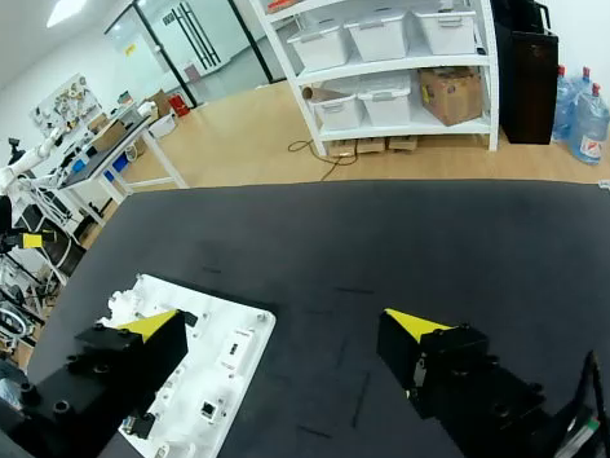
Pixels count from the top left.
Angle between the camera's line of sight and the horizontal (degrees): 44
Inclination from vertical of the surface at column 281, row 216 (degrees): 90
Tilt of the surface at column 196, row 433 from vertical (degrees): 89
